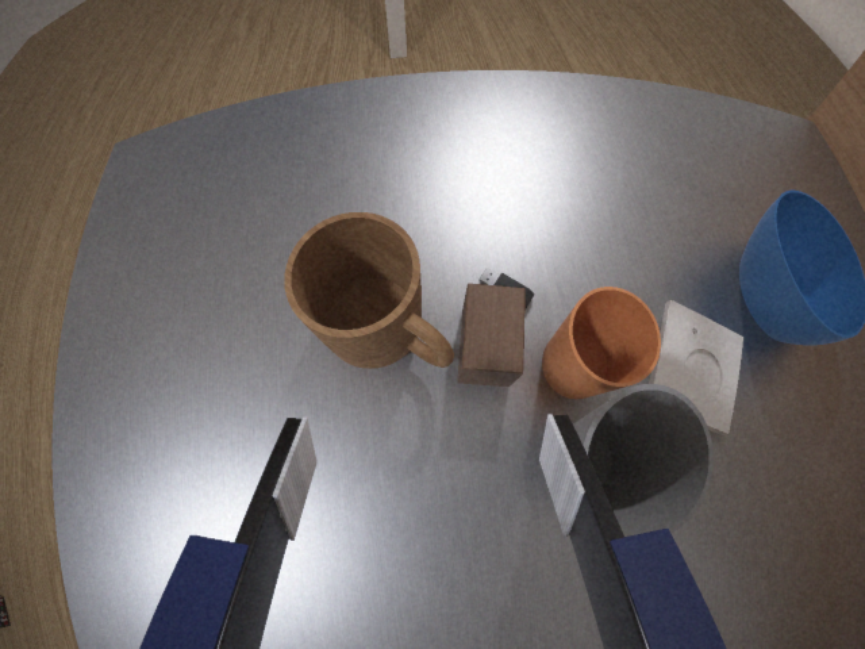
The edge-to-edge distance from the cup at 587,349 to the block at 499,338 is 22 mm.
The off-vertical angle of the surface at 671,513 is 6 degrees.
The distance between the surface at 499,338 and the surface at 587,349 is 89 mm.
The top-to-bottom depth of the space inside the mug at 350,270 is 83 mm.
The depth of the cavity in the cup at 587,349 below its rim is 73 mm.
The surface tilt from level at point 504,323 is 0 degrees.
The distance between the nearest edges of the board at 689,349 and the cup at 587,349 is 37 mm.
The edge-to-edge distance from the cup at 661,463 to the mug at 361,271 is 81 mm.
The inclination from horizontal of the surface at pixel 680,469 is 83 degrees.
